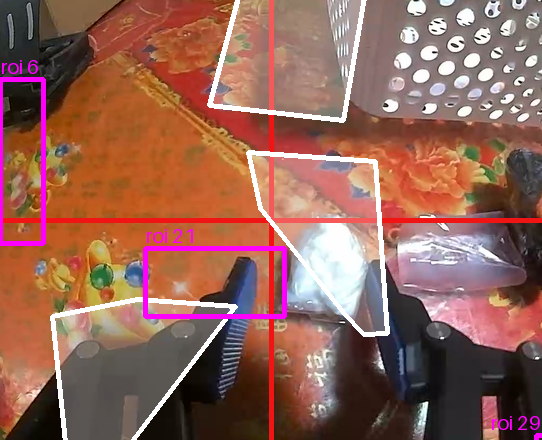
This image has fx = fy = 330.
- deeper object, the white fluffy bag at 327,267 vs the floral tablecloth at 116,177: the floral tablecloth
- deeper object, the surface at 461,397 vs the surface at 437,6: the surface at 437,6
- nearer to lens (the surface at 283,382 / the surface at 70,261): the surface at 283,382
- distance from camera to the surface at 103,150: 0.189 m
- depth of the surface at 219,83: 0.215 m
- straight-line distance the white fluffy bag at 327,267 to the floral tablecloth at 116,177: 0.133 m
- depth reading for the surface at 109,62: 0.247 m
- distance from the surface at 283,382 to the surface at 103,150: 0.169 m
